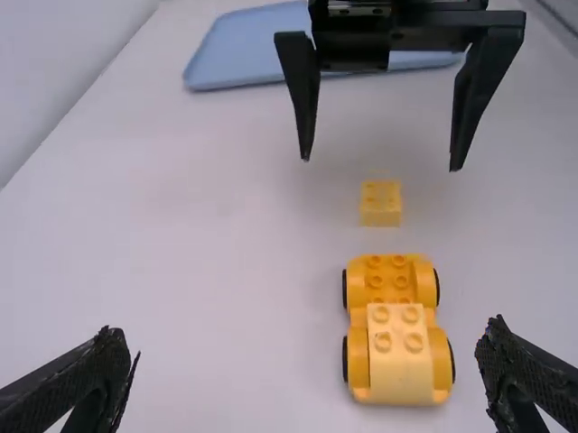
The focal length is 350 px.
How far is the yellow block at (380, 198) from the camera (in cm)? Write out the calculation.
Actual size ≈ 3.8 cm
Edges: (380, 226), (381, 181)
Size in pixels = √((381 - 380)² + (226 - 181)²) = 45 px
Depth = focal length · actual size / size in pixels = 350 · 3.8 / 45 = 29.6 cm
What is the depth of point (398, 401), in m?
0.19
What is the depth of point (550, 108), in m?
0.35
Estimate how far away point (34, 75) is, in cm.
48.5
